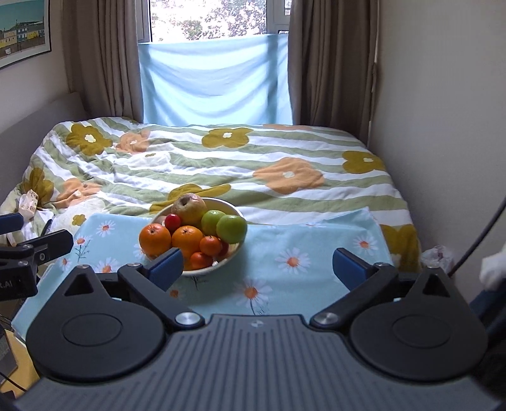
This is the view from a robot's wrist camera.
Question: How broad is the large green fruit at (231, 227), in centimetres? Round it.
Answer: 5 cm

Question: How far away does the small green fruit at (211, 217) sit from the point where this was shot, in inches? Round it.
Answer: 17 in

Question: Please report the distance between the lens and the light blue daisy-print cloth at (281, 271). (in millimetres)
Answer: 388 mm

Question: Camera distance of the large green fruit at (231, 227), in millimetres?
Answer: 380 mm

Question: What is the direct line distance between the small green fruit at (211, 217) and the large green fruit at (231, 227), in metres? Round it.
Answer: 0.06 m

